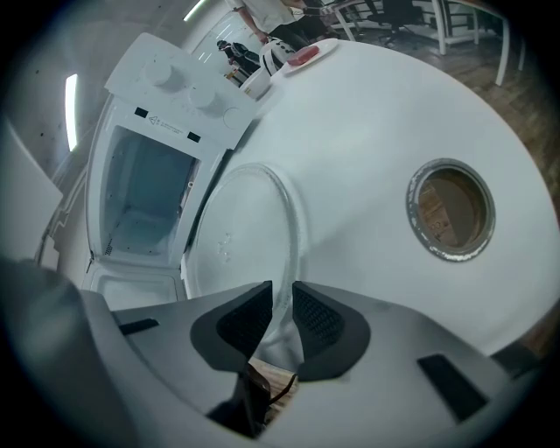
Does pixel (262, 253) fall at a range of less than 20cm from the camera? Yes.
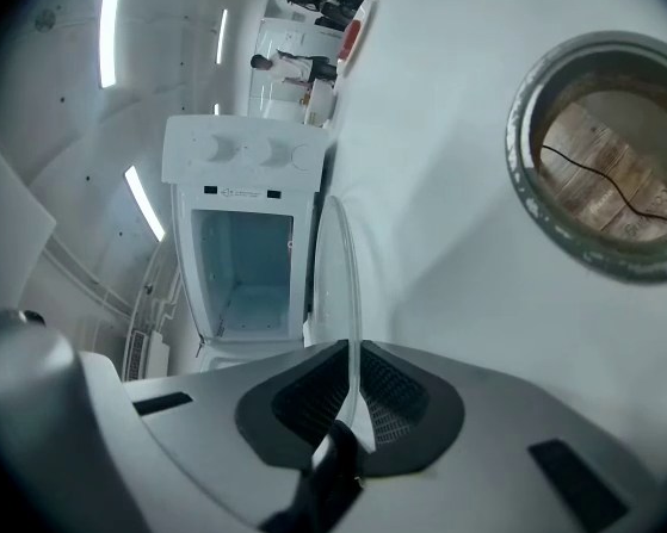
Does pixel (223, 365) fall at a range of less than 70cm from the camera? Yes.
